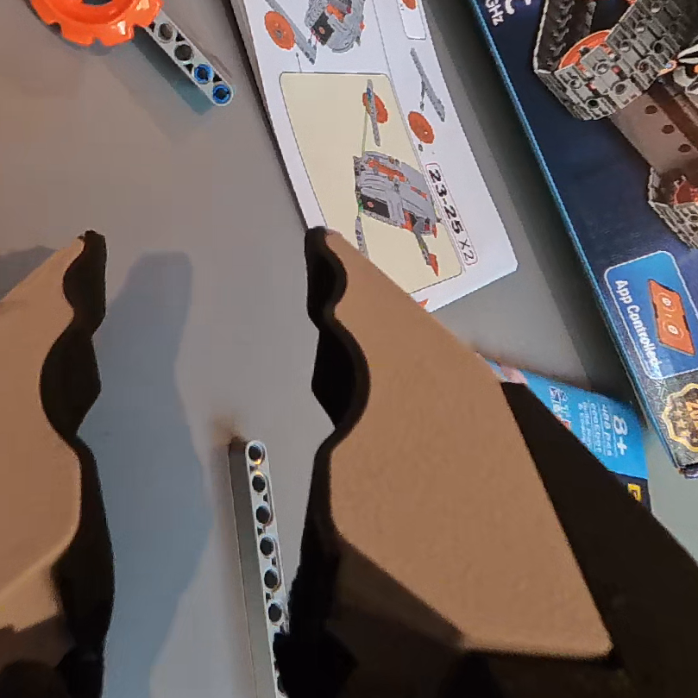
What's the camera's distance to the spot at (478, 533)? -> 7.8 centimeters.
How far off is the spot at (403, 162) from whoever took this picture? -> 28.7 centimeters.
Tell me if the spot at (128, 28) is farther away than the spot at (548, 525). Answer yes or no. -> Yes.
